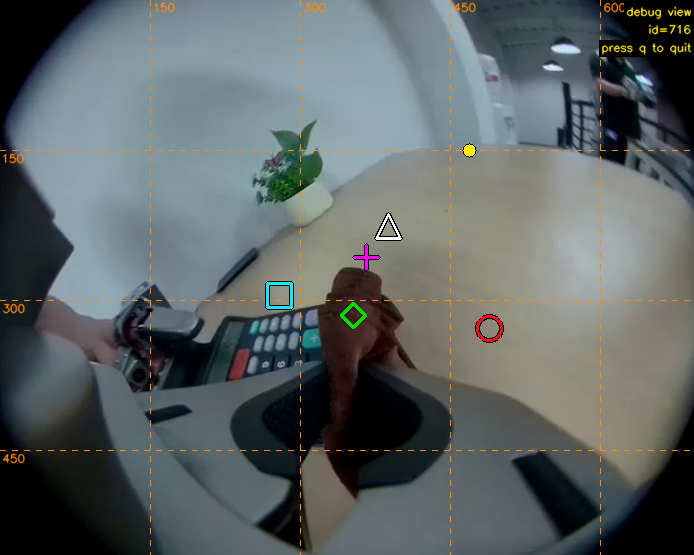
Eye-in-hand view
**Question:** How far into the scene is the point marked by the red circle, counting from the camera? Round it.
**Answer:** Around 9 centimeters.

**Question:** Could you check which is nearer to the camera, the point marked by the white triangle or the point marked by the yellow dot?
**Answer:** The point marked by the white triangle.

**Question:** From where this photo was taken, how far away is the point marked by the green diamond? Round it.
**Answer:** Around 10 centimeters.

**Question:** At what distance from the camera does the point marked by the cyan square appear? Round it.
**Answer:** Around 24 centimeters.

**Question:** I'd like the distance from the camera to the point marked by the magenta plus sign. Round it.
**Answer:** Around 21 centimeters.

